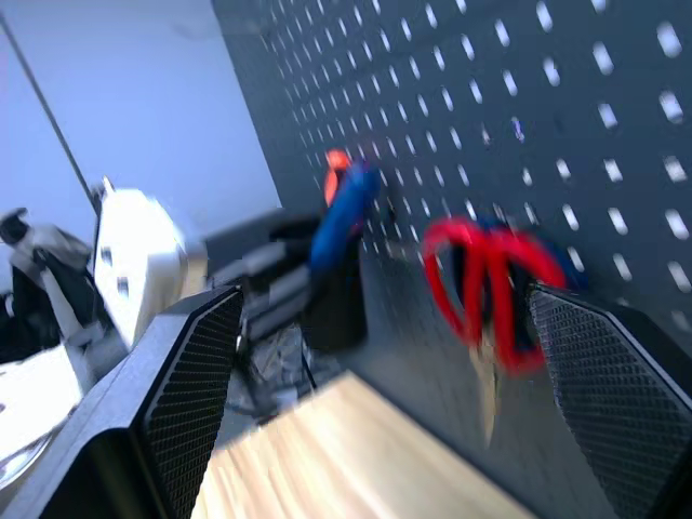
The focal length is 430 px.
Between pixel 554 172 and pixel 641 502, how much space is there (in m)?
0.161

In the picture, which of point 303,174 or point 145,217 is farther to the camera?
point 303,174

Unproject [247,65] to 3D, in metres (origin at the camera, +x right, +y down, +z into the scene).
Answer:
(-0.108, -0.225, 0.488)

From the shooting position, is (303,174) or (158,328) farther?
(303,174)

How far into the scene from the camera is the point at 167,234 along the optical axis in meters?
0.140

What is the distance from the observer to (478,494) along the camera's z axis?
39.7 centimetres

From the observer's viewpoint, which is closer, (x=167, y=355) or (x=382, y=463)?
(x=167, y=355)

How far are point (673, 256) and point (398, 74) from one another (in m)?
0.177

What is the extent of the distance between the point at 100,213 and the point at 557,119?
19.2cm

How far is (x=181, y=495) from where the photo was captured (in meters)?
0.069

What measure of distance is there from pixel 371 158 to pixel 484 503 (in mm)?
324

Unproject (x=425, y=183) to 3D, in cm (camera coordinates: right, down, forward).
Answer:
(5.6, -5.1, 28.4)

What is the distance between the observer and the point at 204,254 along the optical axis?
146 mm

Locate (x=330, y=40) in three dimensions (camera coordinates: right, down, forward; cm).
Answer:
(-0.8, -16.3, 31.3)

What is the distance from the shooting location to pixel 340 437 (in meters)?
0.535

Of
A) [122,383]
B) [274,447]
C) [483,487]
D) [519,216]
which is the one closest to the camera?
[122,383]

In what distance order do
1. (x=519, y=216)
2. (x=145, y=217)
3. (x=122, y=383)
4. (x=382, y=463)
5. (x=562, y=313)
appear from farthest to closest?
1. (x=382, y=463)
2. (x=519, y=216)
3. (x=145, y=217)
4. (x=562, y=313)
5. (x=122, y=383)

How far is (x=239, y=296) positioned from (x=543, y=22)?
167 mm

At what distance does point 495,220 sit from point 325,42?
0.190 meters

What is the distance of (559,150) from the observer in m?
0.191

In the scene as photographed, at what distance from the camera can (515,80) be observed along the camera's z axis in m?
0.195

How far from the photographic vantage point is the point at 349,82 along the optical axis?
0.313 meters

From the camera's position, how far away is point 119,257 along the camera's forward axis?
0.479ft
